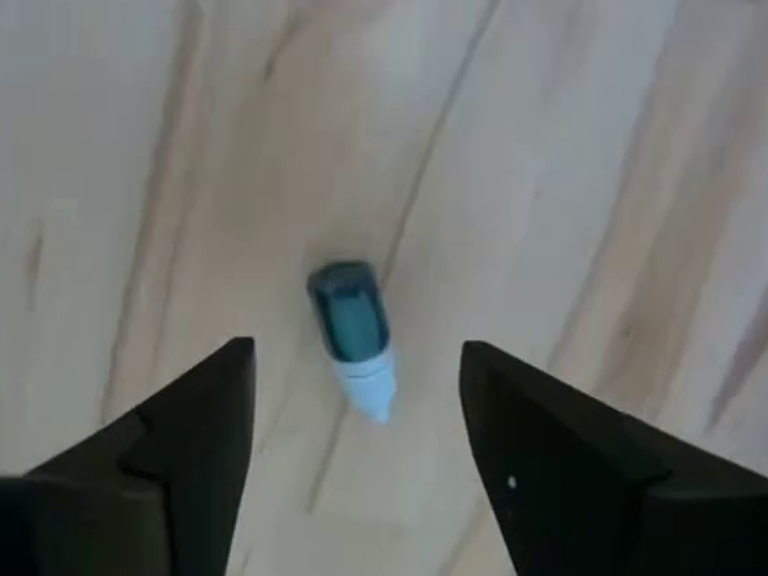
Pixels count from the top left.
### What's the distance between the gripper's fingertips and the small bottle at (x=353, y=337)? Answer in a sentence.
The gap is 44 millimeters.

